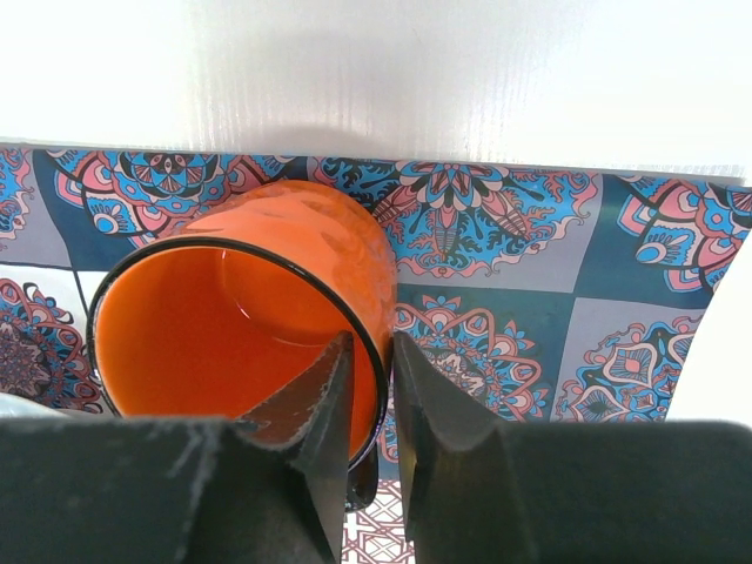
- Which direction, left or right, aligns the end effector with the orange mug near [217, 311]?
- Looks like left.
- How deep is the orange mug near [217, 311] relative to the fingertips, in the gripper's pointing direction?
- Looks like 0.031 m.
